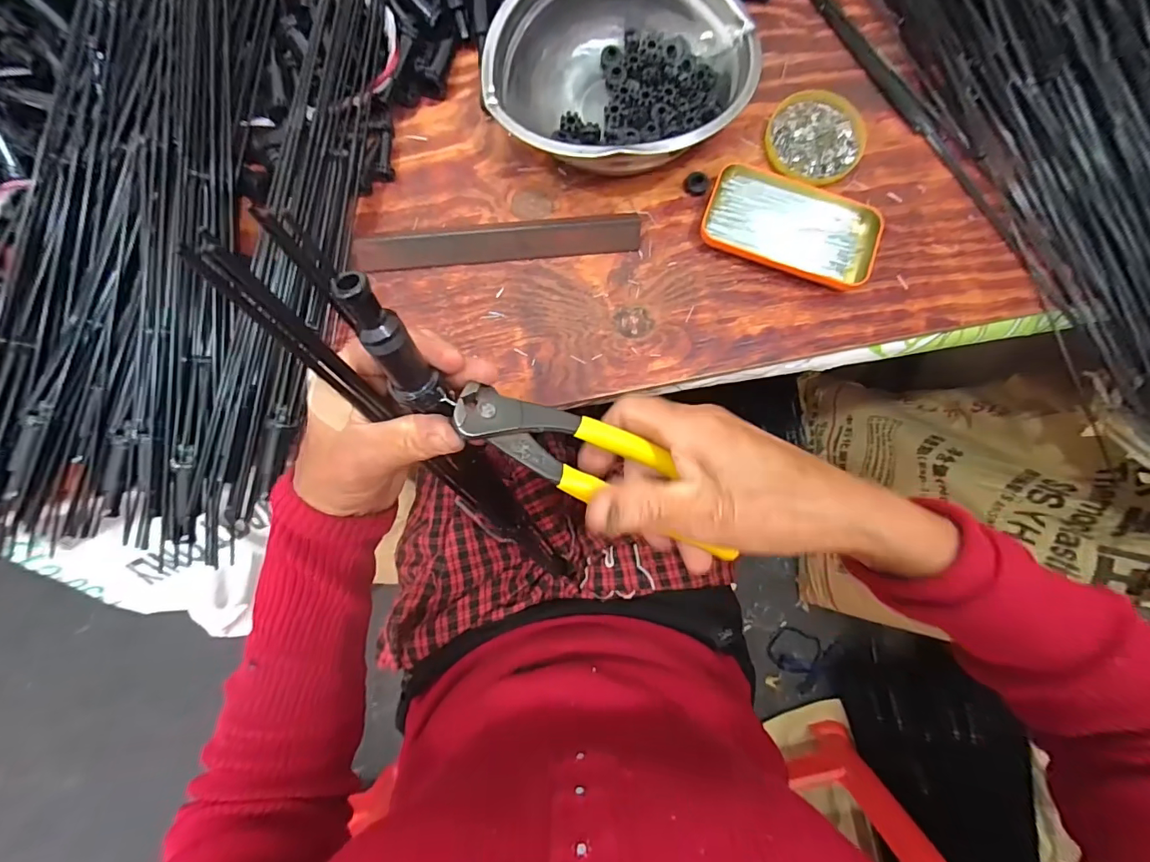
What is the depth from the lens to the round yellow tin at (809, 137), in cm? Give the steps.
Edges: (763, 136), (867, 136)
Physical span across the line of sight ≈ 9.2 cm
Span in the image = 867 - 763 = 104 px
Focal length ≈ 480 px
Depth = focal length × physical span / span in the image = 480 × 9.2 / 104 = 42.5 cm
